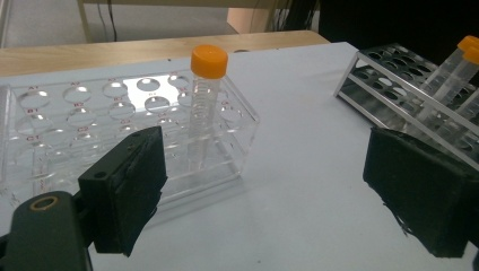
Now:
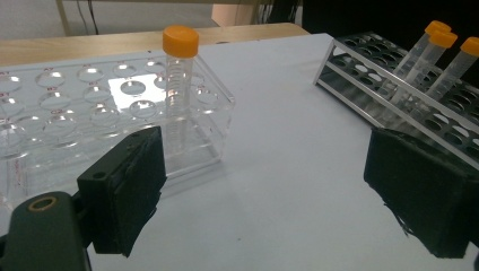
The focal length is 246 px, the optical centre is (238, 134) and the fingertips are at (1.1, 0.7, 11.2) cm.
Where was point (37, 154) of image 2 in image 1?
[63, 171]
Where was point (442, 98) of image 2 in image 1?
[474, 118]
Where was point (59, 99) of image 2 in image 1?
[85, 116]
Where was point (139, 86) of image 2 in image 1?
[163, 102]
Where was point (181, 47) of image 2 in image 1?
[209, 68]
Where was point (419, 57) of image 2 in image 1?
[451, 73]
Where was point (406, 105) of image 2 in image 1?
[433, 122]
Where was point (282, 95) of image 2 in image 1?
[302, 107]
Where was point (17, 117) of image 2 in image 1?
[45, 135]
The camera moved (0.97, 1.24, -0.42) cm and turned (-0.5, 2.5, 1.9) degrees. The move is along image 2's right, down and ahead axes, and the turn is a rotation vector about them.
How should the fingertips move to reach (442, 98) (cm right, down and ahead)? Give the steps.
In image 1: (474, 118)
Lens distortion: small
Without the rotation = (474, 118) rotated by (0.5, -2.5, -1.9) degrees = (454, 109)
Disparity in x = 454 − 442 = 12 px
Pixels from centre = 454 − 238 = 216 px
Depth = (focal length × move right − pixels from centre × move ahead) ÷ disparity = (246 × 0.97 − 216 × (-0.42)) ÷ 12 = (238.62 − (-90.72)) ÷ 12 = 329.34 ÷ 12 = 27.4 cm
Right of the camera ≈ 23.0 cm
Down from the camera ≈ -4.1 cm
Offset = (right, down, depth) − fingertips = (23.0, -4.1, 27.4) − (1.1, 0.7, 11.2) = (21.9, -4.8, 16.2) cm
Is that point where the fingertips would close? no
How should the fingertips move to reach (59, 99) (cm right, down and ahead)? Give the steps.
In image 1: (85, 116)
Lens distortion: small
Without the rotation = (85, 116) rotated by (0.5, -2.5, -1.9) degrees = (69, 119)
Disparity in y = 119 − 99 = 20 px
Pixels from centre = 119 − 134 = -15 px
Depth = (focal length × move down − pixels from centre × move ahead) ÷ disparity = (246 × 1.24 − (-15) × (-0.42)) ÷ 20 = (305.04 − 6.3) ÷ 20 = 298.74 ÷ 20 = 14.9 cm
Right of the camera ≈ -11.0 cm
Down from the camera ≈ -2.2 cm
Offset = (right, down, depth) − fingertips = (-11.0, -2.2, 14.9) − (1.1, 0.7, 11.2) = (-12.1, -2.9, 3.7) cm
Is that point where the fingertips would close? no
